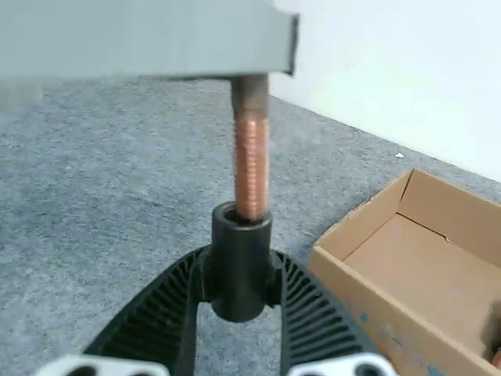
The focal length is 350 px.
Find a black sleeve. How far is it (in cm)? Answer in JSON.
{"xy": [239, 259], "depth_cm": 10.6}
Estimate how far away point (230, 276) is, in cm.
10.9
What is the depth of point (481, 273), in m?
0.29
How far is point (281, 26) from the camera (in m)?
0.09
